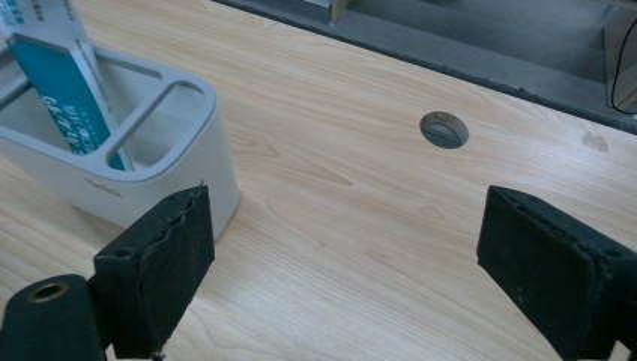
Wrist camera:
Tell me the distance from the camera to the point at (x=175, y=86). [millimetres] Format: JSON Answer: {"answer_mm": 193}
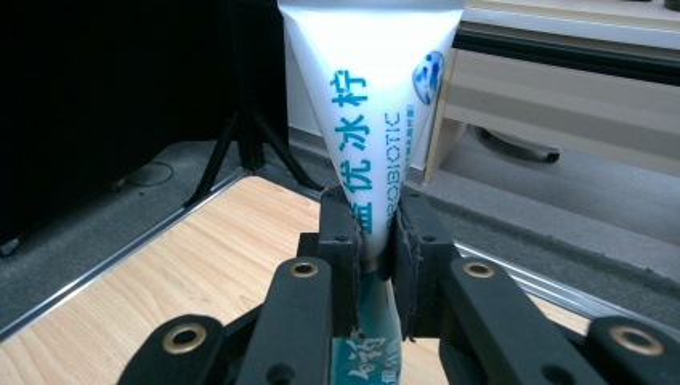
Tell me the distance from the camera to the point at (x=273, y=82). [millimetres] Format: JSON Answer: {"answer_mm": 1415}
